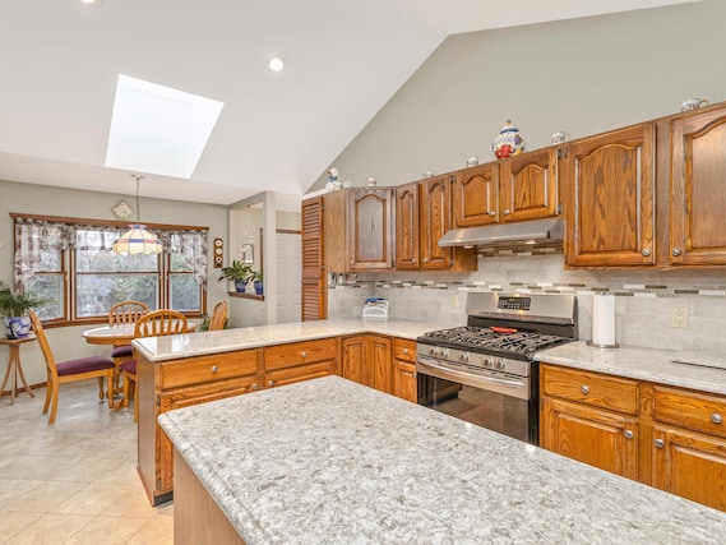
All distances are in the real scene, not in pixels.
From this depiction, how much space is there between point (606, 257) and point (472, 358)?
0.94 metres

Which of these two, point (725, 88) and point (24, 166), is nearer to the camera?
point (725, 88)

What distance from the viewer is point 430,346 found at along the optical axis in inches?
105

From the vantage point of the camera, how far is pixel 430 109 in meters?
3.53

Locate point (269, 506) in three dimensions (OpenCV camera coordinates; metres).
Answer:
(-0.17, 0.43, 0.72)

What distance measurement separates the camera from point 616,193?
2153 mm

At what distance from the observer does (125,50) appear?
2739mm

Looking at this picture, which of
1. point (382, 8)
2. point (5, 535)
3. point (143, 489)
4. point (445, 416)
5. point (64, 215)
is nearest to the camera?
point (445, 416)

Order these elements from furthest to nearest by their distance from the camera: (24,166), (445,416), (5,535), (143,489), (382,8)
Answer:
(24,166) > (382,8) > (143,489) > (5,535) > (445,416)

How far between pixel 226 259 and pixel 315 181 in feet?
7.40

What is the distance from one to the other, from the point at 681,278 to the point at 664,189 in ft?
1.82

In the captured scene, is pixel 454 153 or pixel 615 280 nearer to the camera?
pixel 615 280

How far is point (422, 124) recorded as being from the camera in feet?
11.8

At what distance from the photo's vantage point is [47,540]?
2.02 metres

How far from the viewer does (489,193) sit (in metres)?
2.75

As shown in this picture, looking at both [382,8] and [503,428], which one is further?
[382,8]

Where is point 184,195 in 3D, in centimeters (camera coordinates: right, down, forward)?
(-244, -105, 531)

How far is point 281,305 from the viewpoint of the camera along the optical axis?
5974mm

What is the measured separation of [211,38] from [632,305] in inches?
132

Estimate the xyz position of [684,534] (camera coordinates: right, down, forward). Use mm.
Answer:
(518, 422, 641)

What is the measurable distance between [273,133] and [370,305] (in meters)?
2.00

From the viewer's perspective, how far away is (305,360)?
2.81 meters

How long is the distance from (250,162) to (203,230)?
2.00 m
